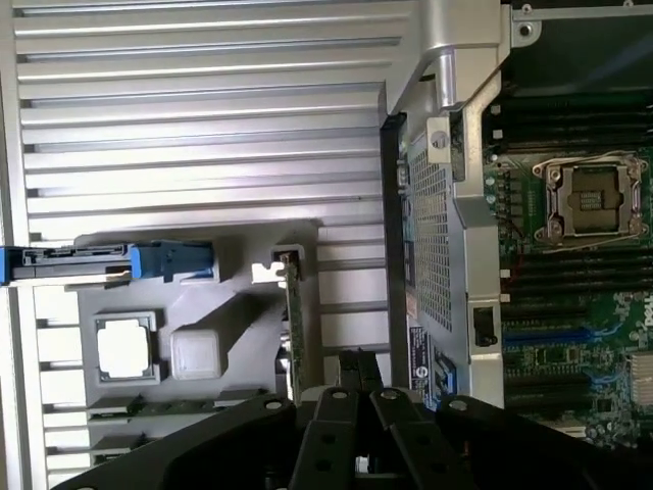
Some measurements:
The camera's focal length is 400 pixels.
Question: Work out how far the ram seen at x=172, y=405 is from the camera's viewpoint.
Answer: 0.353 meters

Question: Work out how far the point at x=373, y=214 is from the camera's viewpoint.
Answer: 0.364 meters

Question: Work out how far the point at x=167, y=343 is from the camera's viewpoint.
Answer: 0.358 meters

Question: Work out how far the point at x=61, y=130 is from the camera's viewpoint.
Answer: 0.361 meters

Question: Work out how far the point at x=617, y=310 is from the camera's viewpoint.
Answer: 0.350 meters

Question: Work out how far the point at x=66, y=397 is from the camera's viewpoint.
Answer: 0.367 meters

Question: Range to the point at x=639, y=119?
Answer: 0.342 meters

